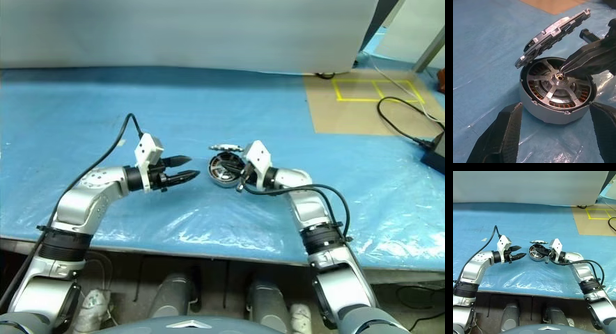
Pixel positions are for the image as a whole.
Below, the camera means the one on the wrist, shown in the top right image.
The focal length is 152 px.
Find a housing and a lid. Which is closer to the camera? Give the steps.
Housing: at (546, 111), depth ~ 15.8 cm
Lid: at (550, 34), depth ~ 13.2 cm
Depths: 13.2 < 15.8
Closer: lid
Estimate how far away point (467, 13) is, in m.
0.337
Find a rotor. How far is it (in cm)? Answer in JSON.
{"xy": [557, 87], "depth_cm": 17.0}
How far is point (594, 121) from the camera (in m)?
0.098
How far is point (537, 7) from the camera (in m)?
0.432
